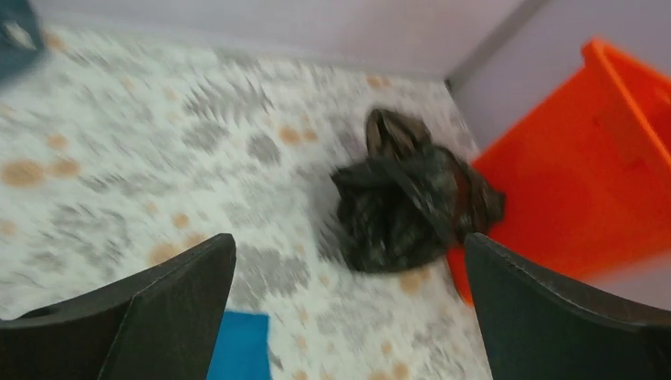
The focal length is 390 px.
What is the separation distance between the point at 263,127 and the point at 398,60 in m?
0.429

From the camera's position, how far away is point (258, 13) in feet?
2.236

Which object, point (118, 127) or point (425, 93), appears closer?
point (118, 127)

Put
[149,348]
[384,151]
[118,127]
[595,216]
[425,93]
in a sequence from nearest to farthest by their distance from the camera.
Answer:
[149,348]
[595,216]
[118,127]
[384,151]
[425,93]

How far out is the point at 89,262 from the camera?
443 millimetres

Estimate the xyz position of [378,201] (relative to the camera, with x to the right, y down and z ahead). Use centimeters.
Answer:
(6.0, 1.5, 53.7)

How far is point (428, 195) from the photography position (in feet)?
1.622

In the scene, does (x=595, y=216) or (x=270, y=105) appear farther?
(x=270, y=105)

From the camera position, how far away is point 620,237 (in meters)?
0.449

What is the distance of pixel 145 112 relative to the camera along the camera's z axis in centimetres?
56.6

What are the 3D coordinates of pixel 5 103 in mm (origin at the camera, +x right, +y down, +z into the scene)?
(-392, -103, 485)

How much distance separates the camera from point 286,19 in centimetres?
71.3

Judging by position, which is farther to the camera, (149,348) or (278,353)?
(278,353)

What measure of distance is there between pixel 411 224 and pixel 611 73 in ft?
1.014

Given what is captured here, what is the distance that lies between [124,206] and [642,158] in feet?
2.000

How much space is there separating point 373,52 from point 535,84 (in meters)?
0.384

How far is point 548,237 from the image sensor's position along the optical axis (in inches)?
20.95

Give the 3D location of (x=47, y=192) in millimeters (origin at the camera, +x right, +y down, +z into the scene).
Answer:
(-326, 2, 459)

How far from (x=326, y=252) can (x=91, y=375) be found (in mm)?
527

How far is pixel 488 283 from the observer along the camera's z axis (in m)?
0.120

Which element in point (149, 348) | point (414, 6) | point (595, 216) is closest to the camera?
point (149, 348)

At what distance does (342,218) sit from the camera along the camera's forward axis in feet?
1.961

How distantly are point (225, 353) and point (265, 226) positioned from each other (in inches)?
7.03
